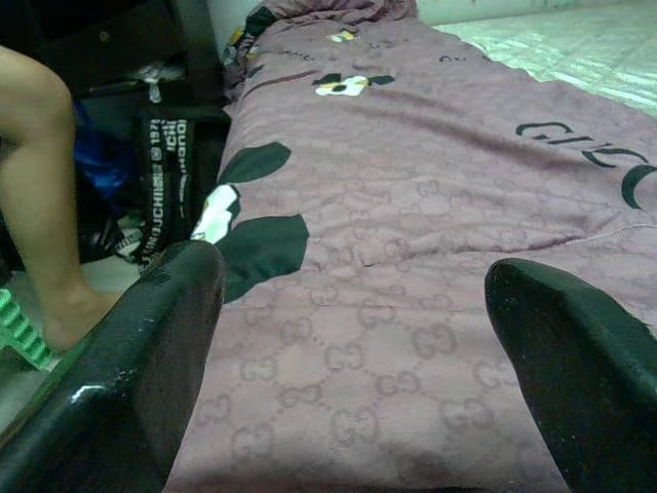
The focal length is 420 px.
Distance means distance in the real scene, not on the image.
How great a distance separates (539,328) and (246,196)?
317 mm

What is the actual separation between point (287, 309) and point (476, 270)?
0.355ft

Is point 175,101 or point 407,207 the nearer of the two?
point 407,207

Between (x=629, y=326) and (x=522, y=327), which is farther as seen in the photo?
(x=522, y=327)

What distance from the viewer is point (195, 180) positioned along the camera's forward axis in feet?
3.318

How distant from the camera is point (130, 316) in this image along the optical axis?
0.065 metres

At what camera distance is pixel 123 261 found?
1.105 m

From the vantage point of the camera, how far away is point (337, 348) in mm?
168

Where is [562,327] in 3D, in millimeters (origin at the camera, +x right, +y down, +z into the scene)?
(41, 14, 73)

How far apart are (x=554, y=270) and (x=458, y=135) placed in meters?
0.372

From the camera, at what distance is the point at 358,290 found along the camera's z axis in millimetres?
227

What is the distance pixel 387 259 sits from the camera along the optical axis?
26.2 centimetres

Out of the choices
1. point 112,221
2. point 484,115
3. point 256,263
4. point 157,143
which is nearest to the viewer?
point 256,263

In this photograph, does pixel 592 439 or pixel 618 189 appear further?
pixel 618 189

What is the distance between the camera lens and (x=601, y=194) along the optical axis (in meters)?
0.298

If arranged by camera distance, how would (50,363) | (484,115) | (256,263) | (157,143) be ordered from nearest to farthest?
(256,263)
(484,115)
(50,363)
(157,143)

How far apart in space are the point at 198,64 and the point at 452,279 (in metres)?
1.040

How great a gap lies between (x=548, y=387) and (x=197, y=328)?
67mm

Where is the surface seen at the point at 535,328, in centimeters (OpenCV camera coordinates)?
(4.1, 1.6, 8.2)

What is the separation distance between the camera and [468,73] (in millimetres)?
647

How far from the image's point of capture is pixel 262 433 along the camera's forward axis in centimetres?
15.2

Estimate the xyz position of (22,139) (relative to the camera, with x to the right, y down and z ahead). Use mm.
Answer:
(-506, -176, 696)

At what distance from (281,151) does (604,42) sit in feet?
2.746
